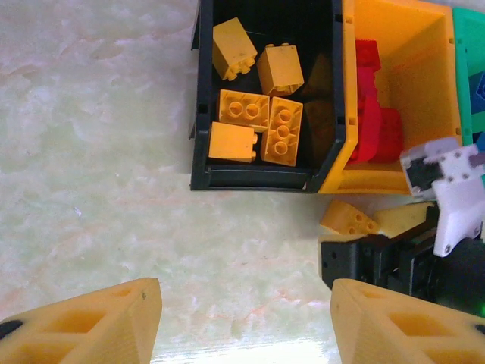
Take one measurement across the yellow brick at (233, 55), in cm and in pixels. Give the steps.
Actual size ≈ 4.9 cm
Edge pixels: (218, 25), (243, 74)
Size in pixels = sqrt((243 - 218)^2 + (74 - 25)^2) = 55 px
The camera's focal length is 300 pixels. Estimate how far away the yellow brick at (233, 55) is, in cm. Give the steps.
Distance from the camera = focal length * actual size / size in pixels = 300 * 4.9 / 55 = 26.7 cm
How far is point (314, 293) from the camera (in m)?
0.307
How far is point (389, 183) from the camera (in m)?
0.292
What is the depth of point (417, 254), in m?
0.197
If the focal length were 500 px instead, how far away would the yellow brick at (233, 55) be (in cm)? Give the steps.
Distance from the camera = focal length * actual size / size in pixels = 500 * 4.9 / 55 = 44.5 cm
